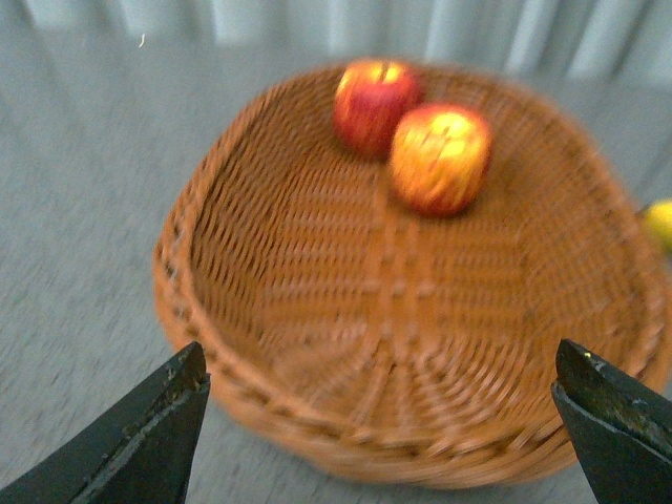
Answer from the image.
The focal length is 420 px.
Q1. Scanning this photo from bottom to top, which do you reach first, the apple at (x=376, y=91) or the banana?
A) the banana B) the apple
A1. A

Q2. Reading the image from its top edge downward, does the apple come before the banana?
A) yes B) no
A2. A

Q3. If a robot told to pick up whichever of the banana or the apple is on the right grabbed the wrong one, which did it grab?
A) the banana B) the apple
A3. B

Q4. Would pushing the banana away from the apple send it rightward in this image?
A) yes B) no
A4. A

